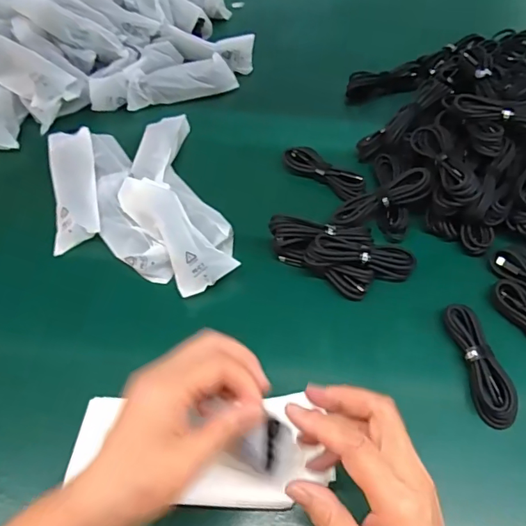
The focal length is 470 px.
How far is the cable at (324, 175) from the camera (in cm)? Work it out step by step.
Endpoints: (284, 151), (362, 193)
True size: about 10.5 cm
Size in pixels = sqrt((362 - 284)^2 + (193 - 151)^2) = 89 px
Depth = focal length * true size / size in pixels = 470 * 10.5 / 89 = 55.4 cm
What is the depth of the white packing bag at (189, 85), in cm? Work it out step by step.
Endpoints: (126, 100), (232, 70)
True size: about 14.7 cm
Size in pixels = sqrt((232 - 126)^2 + (100 - 70)^2) = 110 px
Depth = focal length * true size / size in pixels = 470 * 14.7 / 110 = 62.8 cm
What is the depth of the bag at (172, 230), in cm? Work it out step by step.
Endpoints: (130, 177), (211, 286)
True size: about 13.9 cm
Size in pixels = sqrt((211 - 130)^2 + (286 - 177)^2) = 136 px
Depth = focal length * true size / size in pixels = 470 * 13.9 / 136 = 48.0 cm
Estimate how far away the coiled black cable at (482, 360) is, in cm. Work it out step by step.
Endpoints: (457, 303), (505, 429)
True size: about 12.2 cm
Size in pixels = sqrt((505 - 457)^2 + (429 - 303)^2) = 135 px
Depth = focal length * true size / size in pixels = 470 * 12.2 / 135 = 42.5 cm
